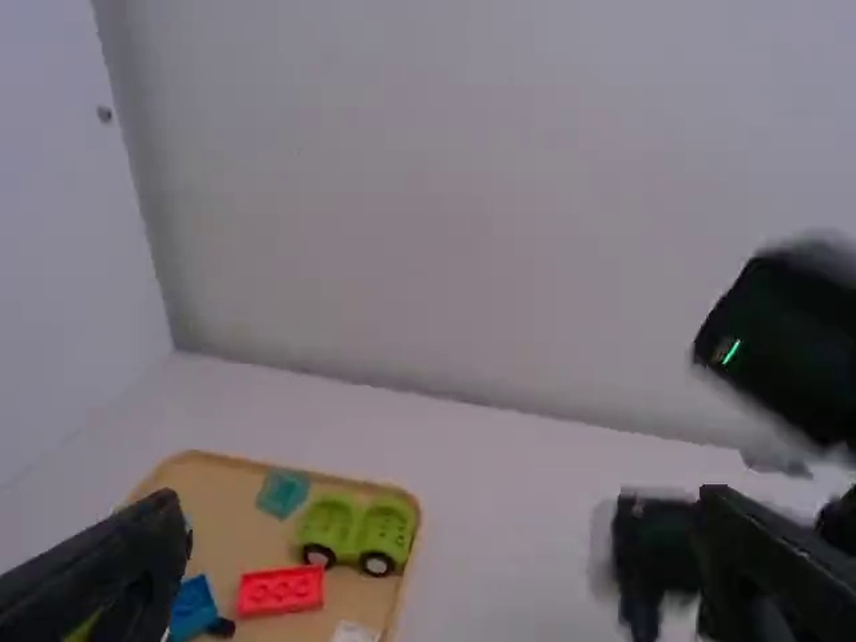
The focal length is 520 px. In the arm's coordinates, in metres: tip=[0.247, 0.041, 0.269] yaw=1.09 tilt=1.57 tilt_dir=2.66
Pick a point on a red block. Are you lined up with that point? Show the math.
Red block: pixel (281, 591)
Where the gripper would land if it went straight down: below the image
Offset right in the image: about -0.111 m
Offset up in the image: about 0.197 m
Image right, in the arm's axes = (cos(yaw), sin(yaw)) = (cos(1.09), sin(1.09)) = (0.462, 0.887)
Image up, in the arm's axes = (-sin(yaw), cos(yaw)) = (-0.887, 0.462)
Move = offset right * image right + offset up * image up = -0.111 * (0.462, 0.887) + 0.197 * (-0.887, 0.462) = (-0.226, -0.007) m
Goal = tip + move = (0.247, 0.041) + (-0.226, -0.007) = (0.021, 0.034) m
Length of the move = sqrt((-0.226)^2 + (-0.007)^2) = 0.226 m
Lined up (within 0.02 m)? 0.226 >= 0.02, so no
